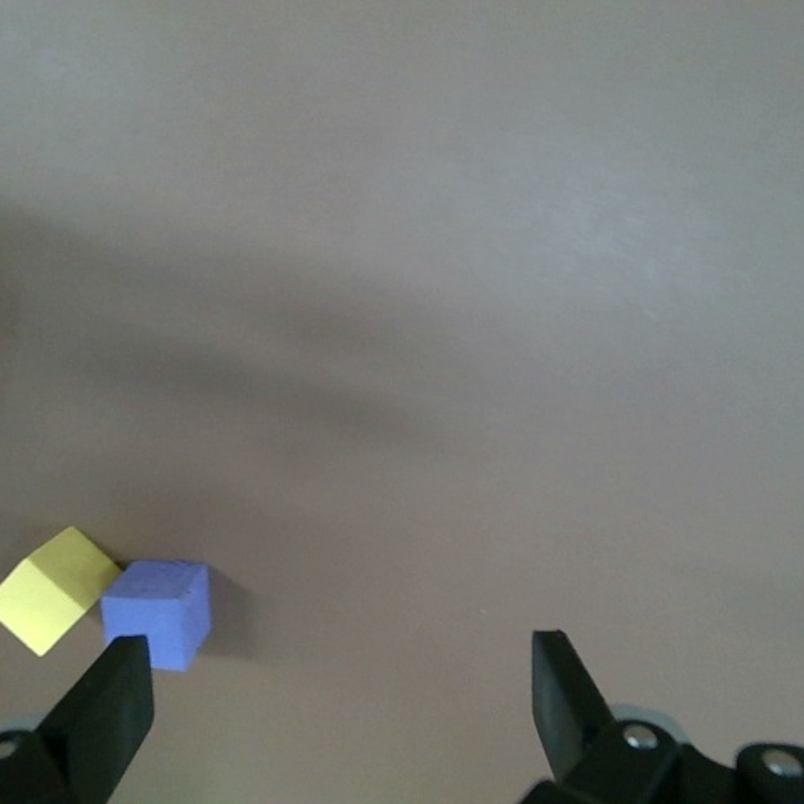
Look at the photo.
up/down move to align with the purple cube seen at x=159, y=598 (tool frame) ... down 11.9 cm
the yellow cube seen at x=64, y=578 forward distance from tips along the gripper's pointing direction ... 31.1 cm
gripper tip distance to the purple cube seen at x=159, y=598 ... 36.0 cm
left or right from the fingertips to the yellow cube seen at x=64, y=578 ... left
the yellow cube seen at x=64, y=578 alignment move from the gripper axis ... left 22.7 cm, then down 10.7 cm
